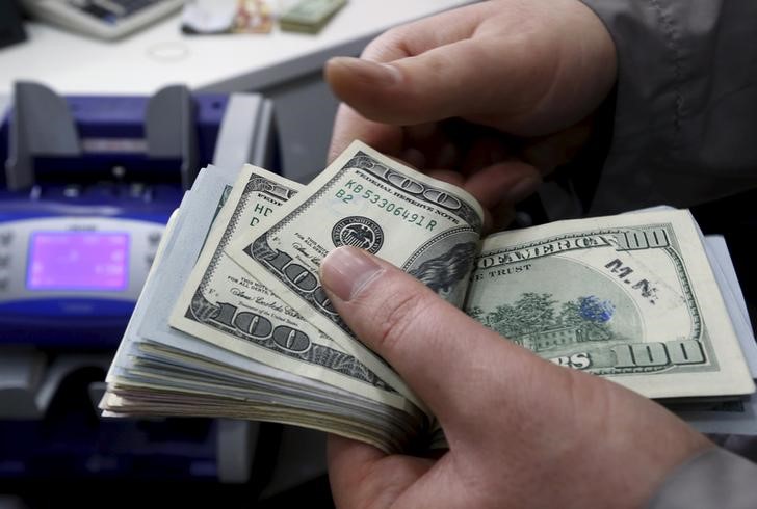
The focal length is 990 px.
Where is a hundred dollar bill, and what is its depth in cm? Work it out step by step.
Location: (615, 303)
Edge pixels: (477, 258), (737, 343)
Span in the image = √((737 - 477)² + (343 - 258)²) = 274 px
Actual span ≈ 8.8 cm
Distance = focal length · actual span / span in the image = 990 · 8.8 / 274 = 31.8 cm
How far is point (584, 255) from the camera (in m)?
0.332
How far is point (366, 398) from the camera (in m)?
0.285
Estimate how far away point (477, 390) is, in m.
0.257
